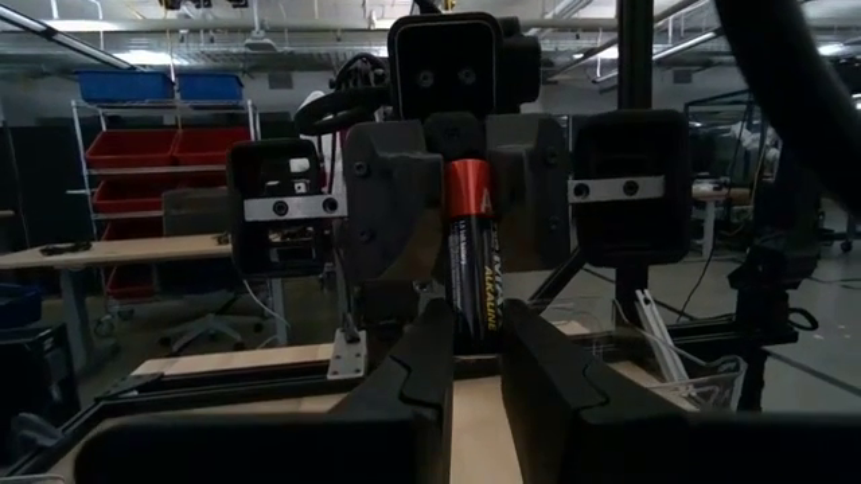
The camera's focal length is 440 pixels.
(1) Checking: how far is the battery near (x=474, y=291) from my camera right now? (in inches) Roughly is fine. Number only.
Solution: 4
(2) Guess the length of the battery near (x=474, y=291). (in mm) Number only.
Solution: 50
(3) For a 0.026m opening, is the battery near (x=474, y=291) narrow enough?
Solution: Yes
